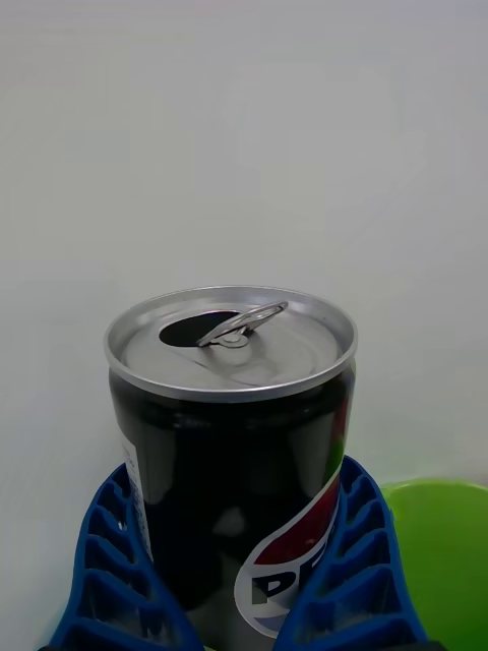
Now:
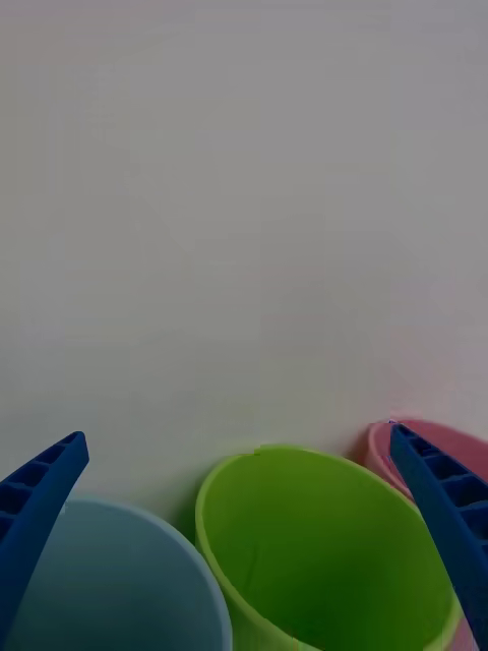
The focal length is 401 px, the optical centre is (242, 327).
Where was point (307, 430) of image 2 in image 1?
[470, 463]
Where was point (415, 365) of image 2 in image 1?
out of view
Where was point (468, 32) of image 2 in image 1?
out of view
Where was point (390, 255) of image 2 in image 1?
out of view
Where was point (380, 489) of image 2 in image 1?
out of view
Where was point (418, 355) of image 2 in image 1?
out of view
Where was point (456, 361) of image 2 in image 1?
out of view
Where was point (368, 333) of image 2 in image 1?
out of view
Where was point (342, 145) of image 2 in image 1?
out of view
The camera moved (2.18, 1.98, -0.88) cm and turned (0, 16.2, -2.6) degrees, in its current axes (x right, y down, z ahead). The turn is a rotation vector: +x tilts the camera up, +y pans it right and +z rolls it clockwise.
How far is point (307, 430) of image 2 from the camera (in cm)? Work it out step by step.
Match in image 1: (470, 463)
Lens distortion: small
With the camera's turn undone = (470, 463) rotated by (0, -16.2, 2.6) degrees = (332, 456)
Shift in y = 456 - 430 = 26 px
Pixels from centre = 456 - 327 = 129 px
Depth = (focal length * move down - pixels from centre * move ahead) / shift = (401 * 1.98 - 129 * (-0.88)) / 26 = (793.98 - (-113.52)) / 26 = 907.5 / 26 = 34.9 cm
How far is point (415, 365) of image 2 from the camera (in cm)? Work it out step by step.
Match in image 1: out of view, so can't triangulate
Depth ~ 40.3 cm
